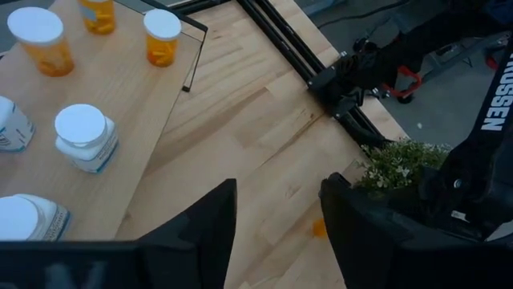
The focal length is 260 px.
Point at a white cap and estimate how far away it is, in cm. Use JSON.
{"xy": [163, 24], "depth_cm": 32.4}
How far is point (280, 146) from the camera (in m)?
0.584
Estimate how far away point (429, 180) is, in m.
0.313
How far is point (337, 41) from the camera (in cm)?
219.2
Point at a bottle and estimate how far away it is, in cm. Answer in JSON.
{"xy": [86, 141], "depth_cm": 22.9}
